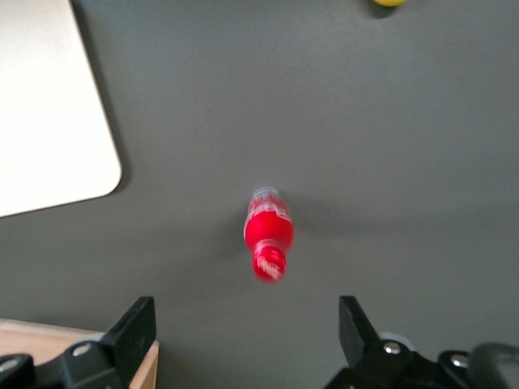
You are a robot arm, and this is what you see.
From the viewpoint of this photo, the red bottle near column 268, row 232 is 28.1 centimeters away.
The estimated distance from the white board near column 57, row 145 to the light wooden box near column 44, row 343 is 28.1 centimeters.
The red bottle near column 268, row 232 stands 17.6 centimeters high.
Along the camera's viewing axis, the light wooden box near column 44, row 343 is 43.8 centimeters out.
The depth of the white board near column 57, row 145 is 39.4 centimeters.
